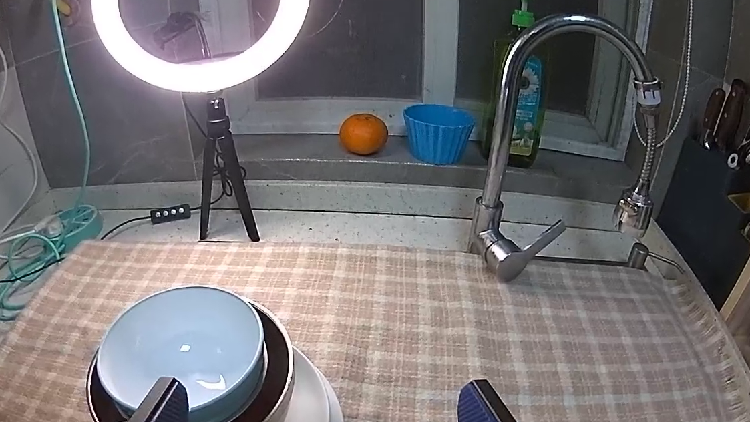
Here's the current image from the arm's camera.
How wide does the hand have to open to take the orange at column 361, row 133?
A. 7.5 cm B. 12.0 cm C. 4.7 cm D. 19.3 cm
A
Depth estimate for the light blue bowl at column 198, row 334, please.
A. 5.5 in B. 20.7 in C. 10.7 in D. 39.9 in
C
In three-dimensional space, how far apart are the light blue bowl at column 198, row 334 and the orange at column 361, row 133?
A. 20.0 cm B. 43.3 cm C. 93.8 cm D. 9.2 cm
B
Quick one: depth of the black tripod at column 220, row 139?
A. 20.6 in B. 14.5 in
A
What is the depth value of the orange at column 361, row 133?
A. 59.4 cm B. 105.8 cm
A
